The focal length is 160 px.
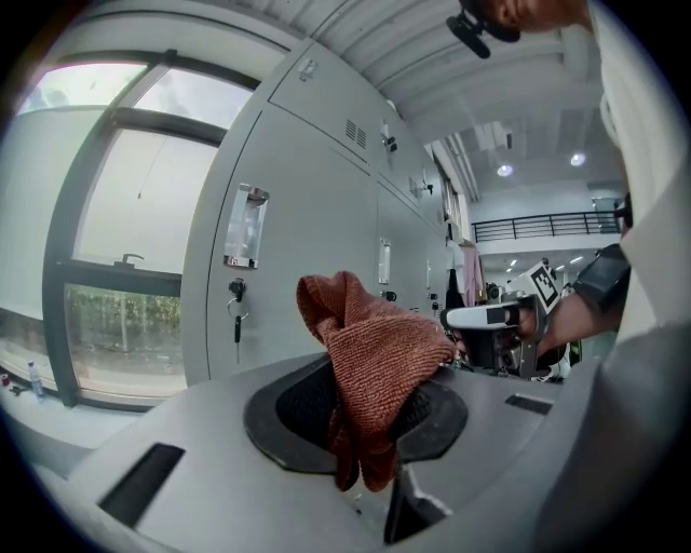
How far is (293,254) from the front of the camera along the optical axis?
0.674ft

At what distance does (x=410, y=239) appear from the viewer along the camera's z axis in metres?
0.412

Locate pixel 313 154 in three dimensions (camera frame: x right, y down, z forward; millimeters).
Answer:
(-57, -203, 235)

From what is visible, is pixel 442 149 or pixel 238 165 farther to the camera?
pixel 442 149

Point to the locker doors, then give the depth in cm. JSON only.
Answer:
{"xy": [282, 248], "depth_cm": 19.6}

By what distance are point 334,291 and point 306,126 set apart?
1.008 feet

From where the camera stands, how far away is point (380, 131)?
390 mm

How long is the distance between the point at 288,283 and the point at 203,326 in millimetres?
109

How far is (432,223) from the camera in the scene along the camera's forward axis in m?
0.539

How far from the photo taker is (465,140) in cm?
272.1

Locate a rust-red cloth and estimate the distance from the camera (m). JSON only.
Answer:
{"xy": [368, 356], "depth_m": 0.078}

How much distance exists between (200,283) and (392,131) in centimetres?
66.7

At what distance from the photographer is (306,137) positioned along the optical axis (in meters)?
0.226

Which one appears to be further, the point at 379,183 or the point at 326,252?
the point at 379,183

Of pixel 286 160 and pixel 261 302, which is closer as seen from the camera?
pixel 261 302

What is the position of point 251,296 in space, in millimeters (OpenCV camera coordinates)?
(-109, 24, 168)

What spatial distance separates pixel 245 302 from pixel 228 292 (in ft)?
0.073

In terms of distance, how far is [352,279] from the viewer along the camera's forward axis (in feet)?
0.368

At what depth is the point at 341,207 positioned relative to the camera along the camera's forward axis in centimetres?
26.5
